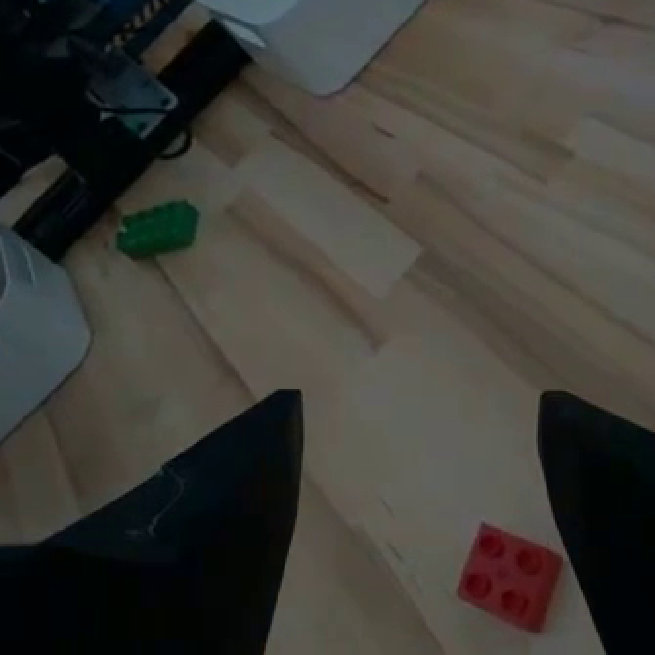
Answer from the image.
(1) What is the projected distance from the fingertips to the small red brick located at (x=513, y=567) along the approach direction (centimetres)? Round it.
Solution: 10
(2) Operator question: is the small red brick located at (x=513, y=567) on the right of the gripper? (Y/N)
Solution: Y
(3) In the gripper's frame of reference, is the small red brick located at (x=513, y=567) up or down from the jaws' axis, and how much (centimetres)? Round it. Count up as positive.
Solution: -13
